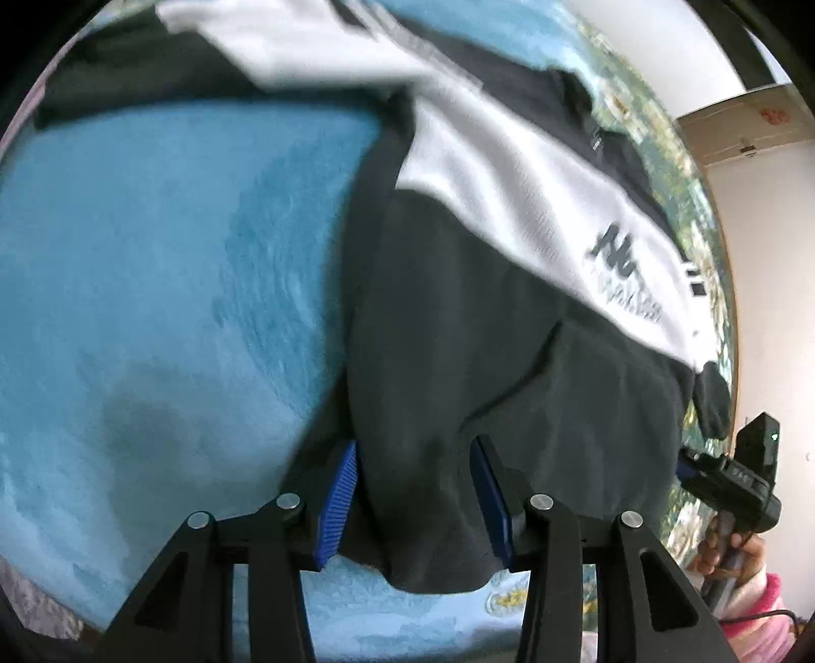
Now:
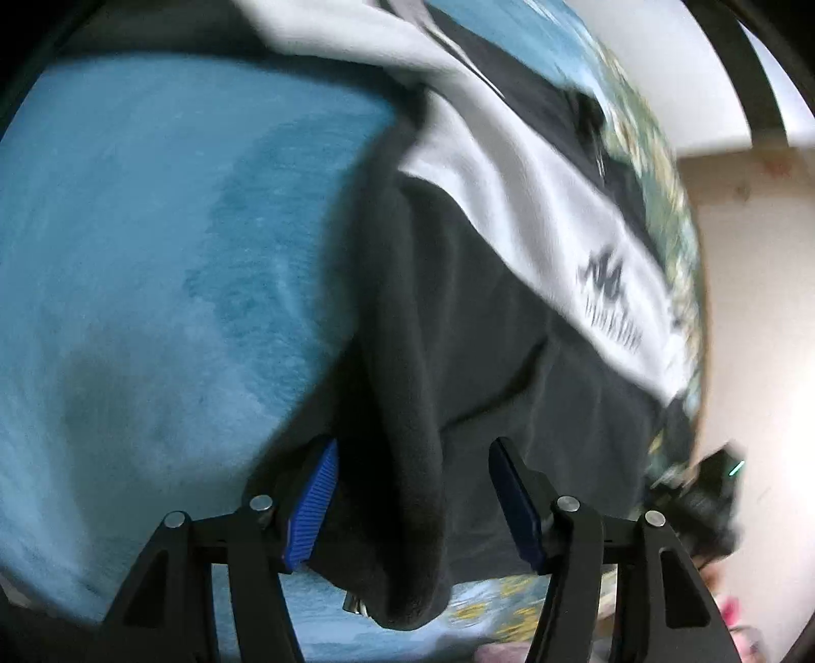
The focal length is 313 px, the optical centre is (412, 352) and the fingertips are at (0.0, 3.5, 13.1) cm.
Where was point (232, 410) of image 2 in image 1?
[265, 420]
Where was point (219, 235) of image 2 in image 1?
[235, 264]
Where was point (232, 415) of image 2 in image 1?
[265, 424]
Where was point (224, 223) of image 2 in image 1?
[238, 252]
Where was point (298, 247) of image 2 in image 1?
[310, 266]
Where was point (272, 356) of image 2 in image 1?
[298, 367]
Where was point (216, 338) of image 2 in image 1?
[245, 357]
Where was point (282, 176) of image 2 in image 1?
[286, 202]
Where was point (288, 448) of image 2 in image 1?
[314, 448]
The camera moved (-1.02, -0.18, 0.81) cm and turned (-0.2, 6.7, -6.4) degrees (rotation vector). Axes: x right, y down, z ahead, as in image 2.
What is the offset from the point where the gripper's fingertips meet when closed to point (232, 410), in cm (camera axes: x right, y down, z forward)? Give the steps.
In image 1: (265, 420)
Lens distortion: too large to triangulate
Depth by eye ≈ 11.4 cm
Right of the camera ≈ -7.6 cm
Down from the camera ≈ 2.4 cm
From the fingertips = (right, down, depth) - fingertips = (-7.6, 2.4, 11.4) - (0.0, 3.5, 13.1) = (-7.6, -1.1, -1.7) cm
Is that point where the fingertips would close? no
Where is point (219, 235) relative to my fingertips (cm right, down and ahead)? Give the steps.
In image 1: (235, 264)
Lens distortion: too large to triangulate
Depth by eye ≈ 11.3 cm
Right of the camera ≈ -8.6 cm
Down from the camera ≈ -5.2 cm
From the fingertips = (right, down, depth) - fingertips = (-8.6, -5.2, 11.3) - (0.0, 3.5, 13.1) = (-8.6, -8.7, -1.8) cm
Is that point where the fingertips would close? no
